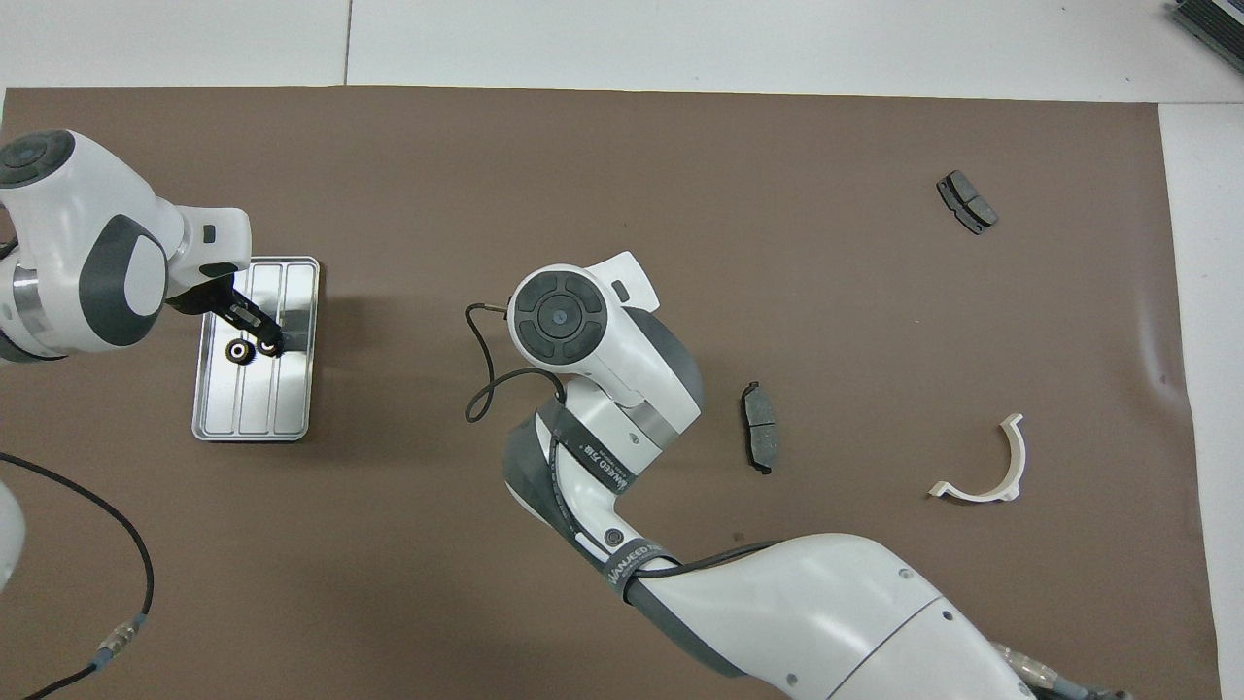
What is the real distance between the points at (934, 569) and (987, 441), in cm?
17.8
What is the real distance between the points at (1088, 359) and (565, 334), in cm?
77.5
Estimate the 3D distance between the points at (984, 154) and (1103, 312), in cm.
26.4
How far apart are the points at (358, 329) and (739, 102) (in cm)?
60.5
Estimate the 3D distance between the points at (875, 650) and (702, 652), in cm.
11.4
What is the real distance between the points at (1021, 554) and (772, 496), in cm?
32.7
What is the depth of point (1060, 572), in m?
0.849
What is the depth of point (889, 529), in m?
0.853
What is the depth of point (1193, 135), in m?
0.928
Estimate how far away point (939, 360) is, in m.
0.884
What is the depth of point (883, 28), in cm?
95.8
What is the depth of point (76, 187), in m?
0.535
